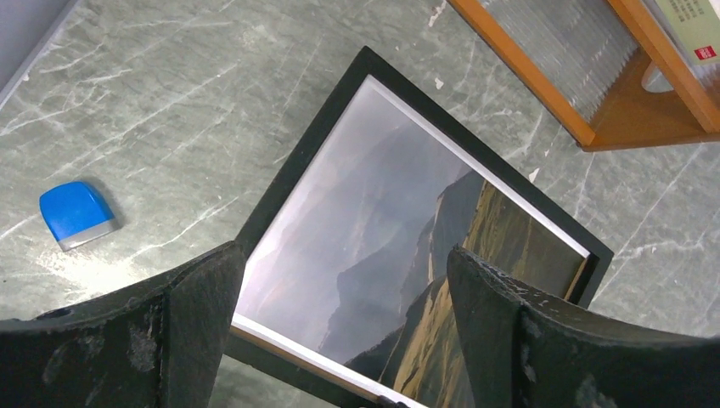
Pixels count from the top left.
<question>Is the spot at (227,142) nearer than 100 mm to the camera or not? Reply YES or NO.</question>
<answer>NO.</answer>
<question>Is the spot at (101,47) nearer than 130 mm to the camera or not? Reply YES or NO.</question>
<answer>NO.</answer>
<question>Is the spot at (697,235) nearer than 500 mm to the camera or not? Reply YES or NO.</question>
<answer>NO.</answer>
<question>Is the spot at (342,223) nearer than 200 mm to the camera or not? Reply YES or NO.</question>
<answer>NO.</answer>
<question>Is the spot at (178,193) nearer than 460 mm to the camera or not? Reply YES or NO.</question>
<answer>YES.</answer>
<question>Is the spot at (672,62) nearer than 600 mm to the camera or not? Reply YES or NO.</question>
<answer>YES.</answer>
